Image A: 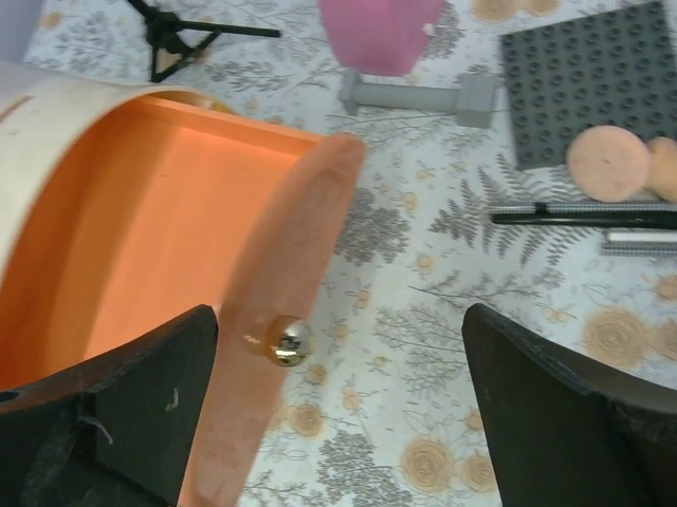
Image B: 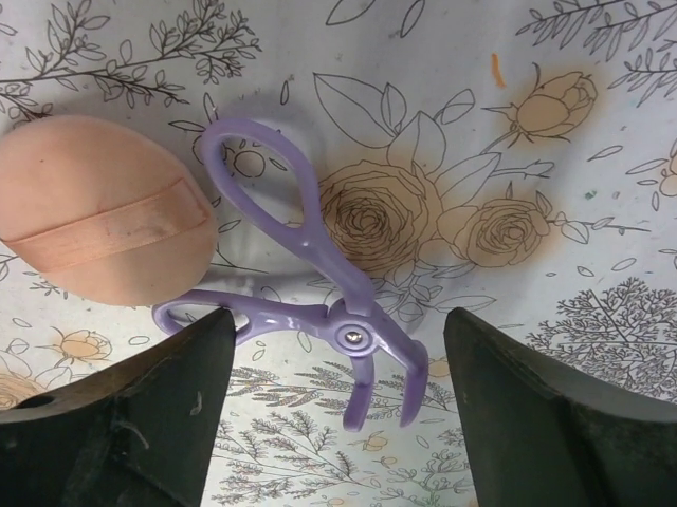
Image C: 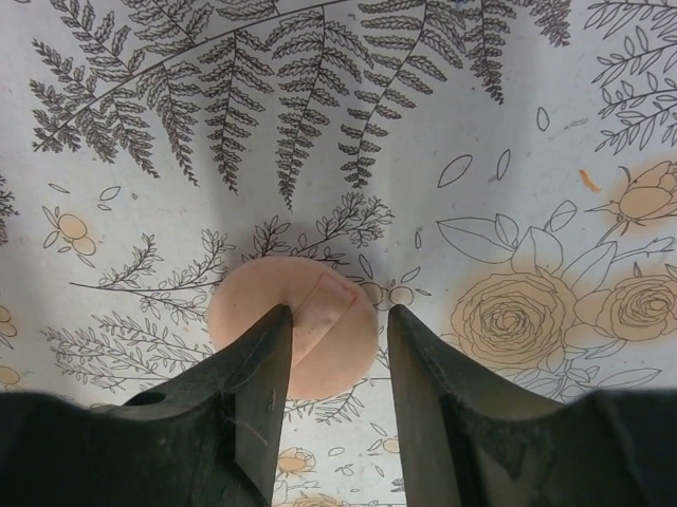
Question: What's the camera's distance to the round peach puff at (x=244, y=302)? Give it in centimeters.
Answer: 15.5 cm

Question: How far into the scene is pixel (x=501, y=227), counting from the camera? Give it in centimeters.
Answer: 13.7 cm

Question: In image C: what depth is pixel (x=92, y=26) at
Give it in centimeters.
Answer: 12.5 cm

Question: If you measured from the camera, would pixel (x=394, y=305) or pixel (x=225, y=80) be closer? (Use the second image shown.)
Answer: Pixel (x=225, y=80)

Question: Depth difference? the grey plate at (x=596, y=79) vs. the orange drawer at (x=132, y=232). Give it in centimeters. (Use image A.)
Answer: 10.8 cm

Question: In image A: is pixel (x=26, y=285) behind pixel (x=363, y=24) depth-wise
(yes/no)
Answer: No

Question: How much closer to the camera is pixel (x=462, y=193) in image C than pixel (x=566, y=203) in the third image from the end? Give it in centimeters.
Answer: 23.1 cm

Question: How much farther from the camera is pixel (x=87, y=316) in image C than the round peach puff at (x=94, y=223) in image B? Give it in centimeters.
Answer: 5.9 cm

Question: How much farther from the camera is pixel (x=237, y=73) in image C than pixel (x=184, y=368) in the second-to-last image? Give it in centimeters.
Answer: 2.6 cm

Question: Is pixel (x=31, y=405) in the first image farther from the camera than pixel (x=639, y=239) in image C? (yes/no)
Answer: No

